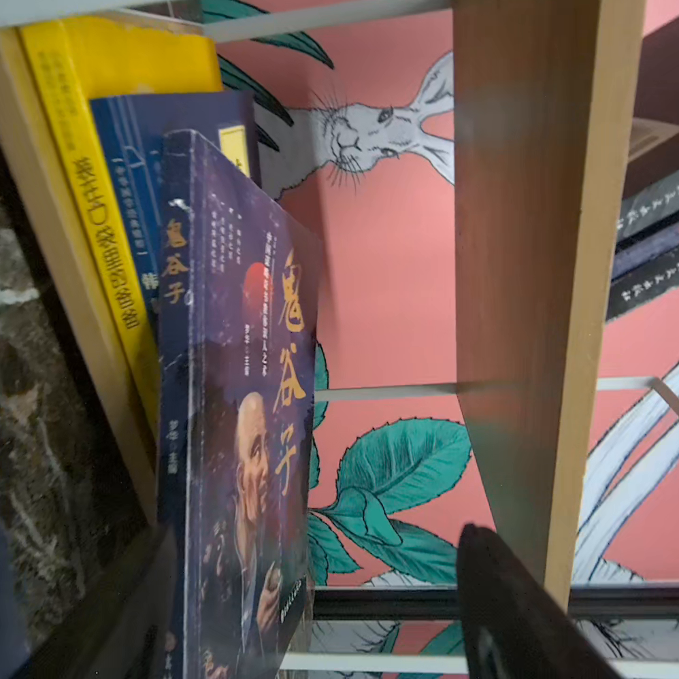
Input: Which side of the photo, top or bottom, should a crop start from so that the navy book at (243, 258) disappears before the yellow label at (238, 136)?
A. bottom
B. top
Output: A
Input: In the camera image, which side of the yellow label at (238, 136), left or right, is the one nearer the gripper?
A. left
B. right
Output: B
